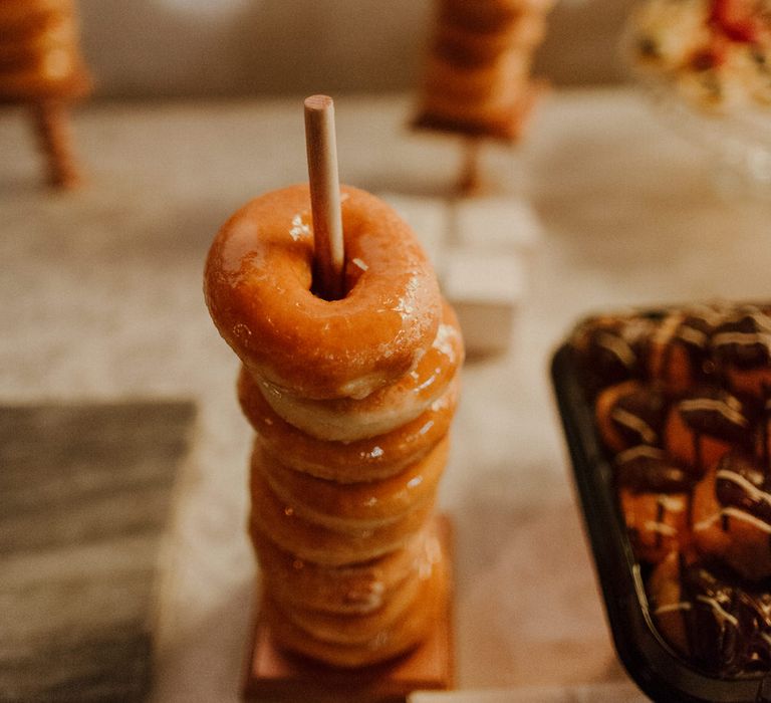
For the stack of glazed doughnut near <340, 423>, the width is 7.9cm.
Width-wise, the wooden dowel stick near <325, 196> comes in at 1.0cm.
Between the copper square base near <351, 683> and the stack of glazed doughnut near <340, 423>, the one lying at greater depth is the copper square base.
The real width of the copper square base near <351, 683> is roughly 9.6cm.
The width of the glazed doughnut near <310, 320> is 8.8cm.
The straight-line distance between the wooden dowel stick near <325, 196> and the copper square base near <351, 683> is 25.8cm.
